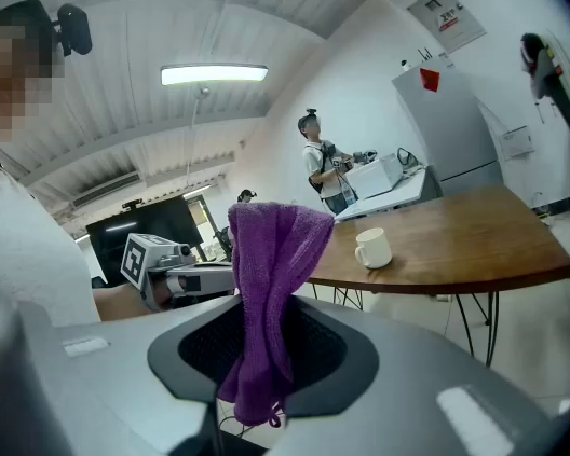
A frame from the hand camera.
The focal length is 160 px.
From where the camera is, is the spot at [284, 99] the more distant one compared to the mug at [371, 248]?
yes

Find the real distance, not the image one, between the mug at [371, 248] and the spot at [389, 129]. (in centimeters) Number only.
195.1

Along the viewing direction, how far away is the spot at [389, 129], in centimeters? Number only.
159.6

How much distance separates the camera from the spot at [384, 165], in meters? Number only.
1.153

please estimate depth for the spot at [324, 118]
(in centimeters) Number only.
213.2

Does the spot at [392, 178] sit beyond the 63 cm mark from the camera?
yes

